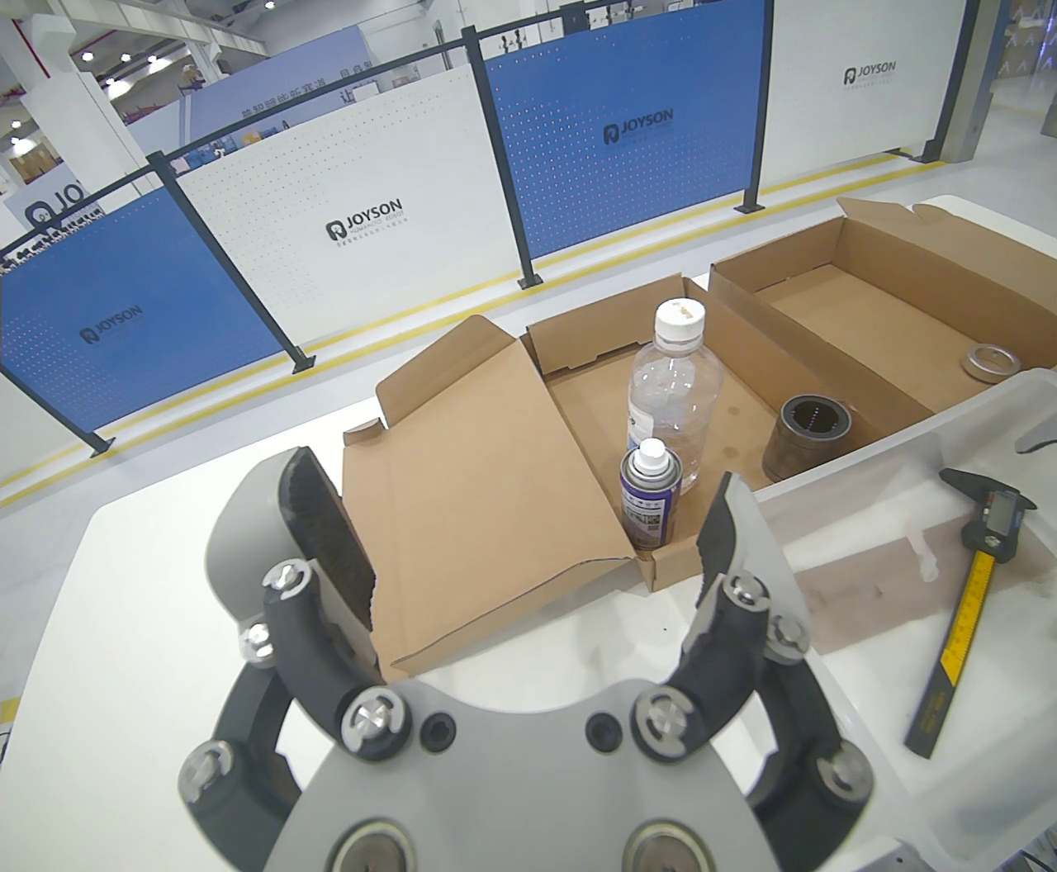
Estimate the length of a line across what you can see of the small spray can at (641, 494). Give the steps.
Physical span: about 4.2 cm
Edge pixels: (621, 494), (680, 494)
Span in the image = 680 - 621 = 59 px
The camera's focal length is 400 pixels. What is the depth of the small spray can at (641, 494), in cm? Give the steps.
Depth = focal length * physical span / span in the image = 400 * 4.2 / 59 = 28.5 cm
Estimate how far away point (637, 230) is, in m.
2.477
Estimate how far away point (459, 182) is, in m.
1.980
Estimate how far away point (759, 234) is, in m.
2.148
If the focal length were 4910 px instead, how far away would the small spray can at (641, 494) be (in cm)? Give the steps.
Depth = focal length * physical span / span in the image = 4910 * 4.2 / 59 = 349.5 cm
